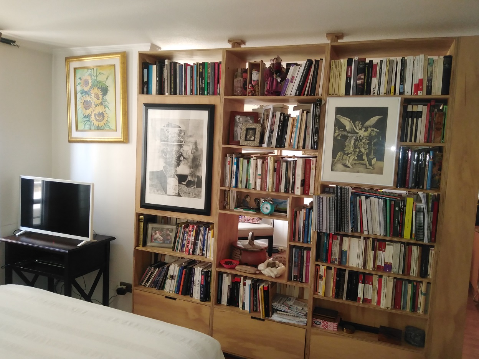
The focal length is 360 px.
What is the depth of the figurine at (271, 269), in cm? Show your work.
Endpoints: (259, 264), (283, 272)
Real span ≈ 17.8 cm
Span in the image = √((283 − 259)² + (272 − 264)²) = 25 px
Depth = focal length × real span ÷ span in the image = 360 × 17.8 ÷ 25 = 256.3 cm
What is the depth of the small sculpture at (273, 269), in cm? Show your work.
Endpoints: (257, 268), (285, 268)
Real span ≈ 19.4 cm
Span in the image = 285 − 257 = 28 px
Depth = focal length × real span ÷ span in the image = 360 × 19.4 ÷ 28 = 249.4 cm
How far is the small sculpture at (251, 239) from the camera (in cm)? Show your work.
Endpoints: (251, 231), (251, 246)
Real span ≈ 10.7 cm
Span in the image = 246 − 231 = 15 px
Depth = focal length × real span ÷ span in the image = 360 × 10.7 ÷ 15 = 256.8 cm
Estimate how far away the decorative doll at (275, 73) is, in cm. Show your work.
Endpoints: (277, 55), (277, 95)
Real span ≈ 26.4 cm
Span in the image = 95 − 55 = 40 px
Depth = focal length × real span ÷ span in the image = 360 × 26.4 ÷ 40 = 237.6 cm
